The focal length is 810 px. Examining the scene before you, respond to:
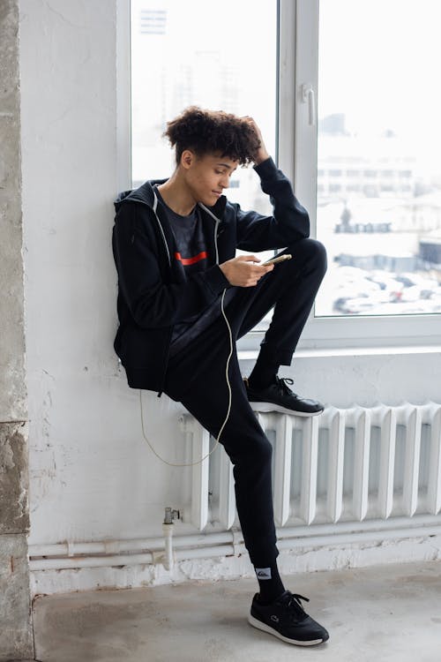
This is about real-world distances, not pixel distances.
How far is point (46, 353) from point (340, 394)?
0.95 meters

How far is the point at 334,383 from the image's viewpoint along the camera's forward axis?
264 centimetres

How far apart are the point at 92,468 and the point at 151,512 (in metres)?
0.24

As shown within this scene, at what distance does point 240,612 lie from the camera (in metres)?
2.40

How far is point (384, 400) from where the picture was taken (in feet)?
8.84

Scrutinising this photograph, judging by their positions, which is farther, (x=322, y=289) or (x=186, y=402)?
(x=322, y=289)

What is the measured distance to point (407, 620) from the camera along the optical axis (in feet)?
7.73

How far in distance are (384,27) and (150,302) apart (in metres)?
1.30

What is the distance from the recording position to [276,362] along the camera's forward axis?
237cm

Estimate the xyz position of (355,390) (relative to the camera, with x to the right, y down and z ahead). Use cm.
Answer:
(44, 19, 266)

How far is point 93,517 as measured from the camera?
250 cm

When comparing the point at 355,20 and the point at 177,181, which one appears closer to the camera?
the point at 177,181

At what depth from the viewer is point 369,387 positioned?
267 centimetres

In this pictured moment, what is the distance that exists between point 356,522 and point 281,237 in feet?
3.21

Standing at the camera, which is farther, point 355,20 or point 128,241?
point 355,20

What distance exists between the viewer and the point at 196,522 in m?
2.44

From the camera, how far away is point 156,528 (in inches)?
101

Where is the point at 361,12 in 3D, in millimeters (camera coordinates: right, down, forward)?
(459, -1038, 2654)

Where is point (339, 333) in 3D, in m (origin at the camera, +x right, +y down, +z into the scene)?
(0.40, 0.01, 2.74)

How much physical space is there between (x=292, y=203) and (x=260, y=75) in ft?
1.72

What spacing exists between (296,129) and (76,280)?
0.86 m
